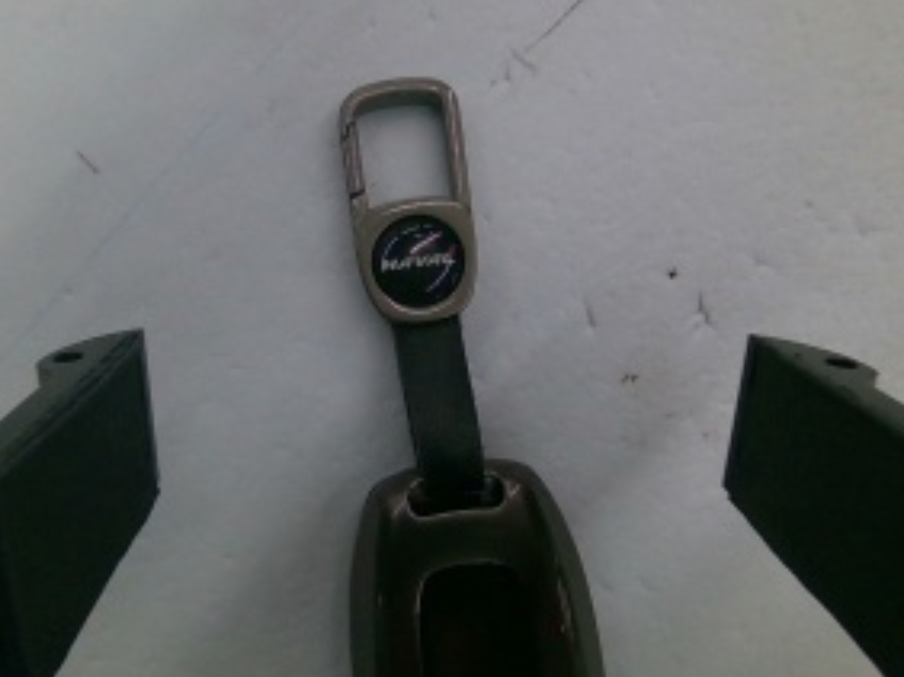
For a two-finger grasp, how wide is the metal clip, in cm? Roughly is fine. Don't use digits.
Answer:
two centimetres
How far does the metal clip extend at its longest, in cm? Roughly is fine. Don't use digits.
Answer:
four centimetres
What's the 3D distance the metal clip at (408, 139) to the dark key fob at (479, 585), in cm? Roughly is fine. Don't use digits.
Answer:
eight centimetres
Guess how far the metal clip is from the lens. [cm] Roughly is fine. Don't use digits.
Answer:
thirteen centimetres
